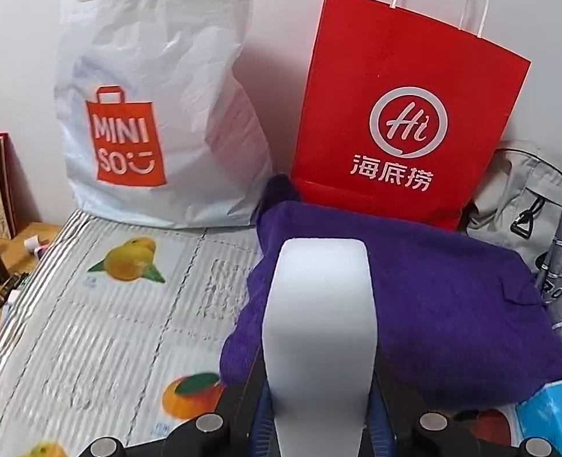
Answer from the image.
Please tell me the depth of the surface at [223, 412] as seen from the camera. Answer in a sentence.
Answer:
The distance from the camera to the surface at [223, 412] is 7.9 cm.
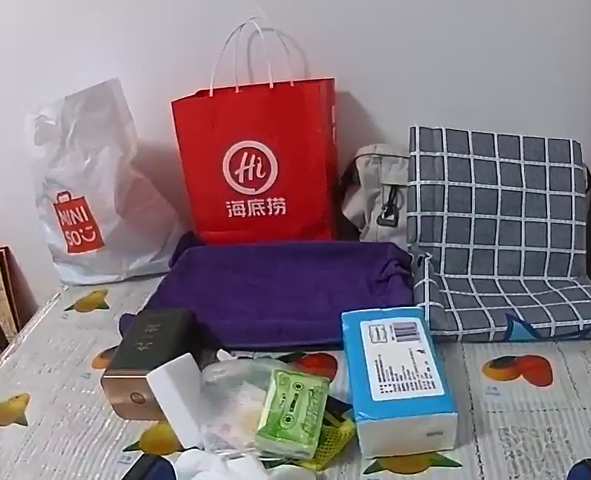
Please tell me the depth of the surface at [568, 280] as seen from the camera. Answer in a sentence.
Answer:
The distance from the camera to the surface at [568, 280] is 57.2 cm.
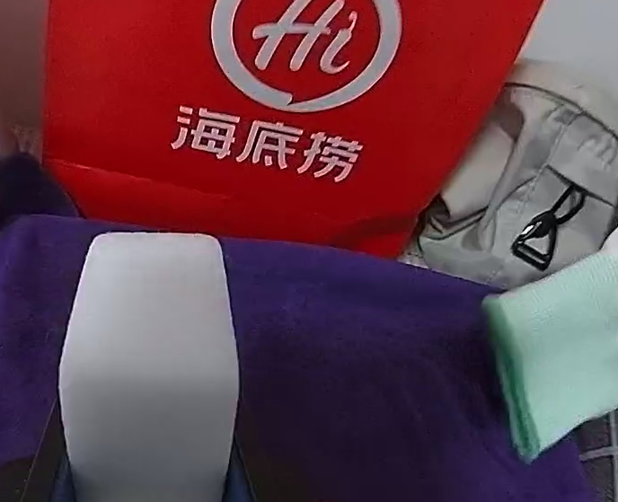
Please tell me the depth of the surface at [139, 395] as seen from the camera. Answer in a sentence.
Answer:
The distance from the camera to the surface at [139, 395] is 8.4 cm.
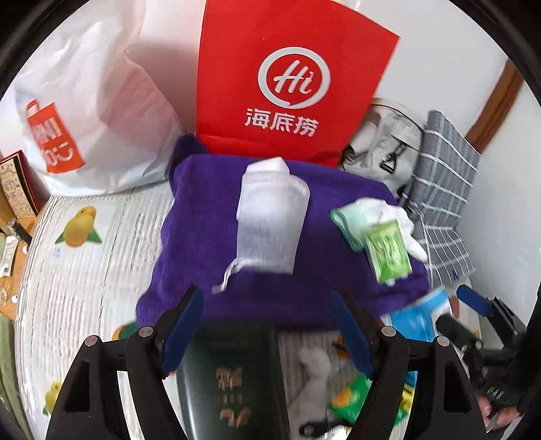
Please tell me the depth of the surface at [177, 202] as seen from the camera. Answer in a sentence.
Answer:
The distance from the camera to the surface at [177, 202] is 21.1 cm.
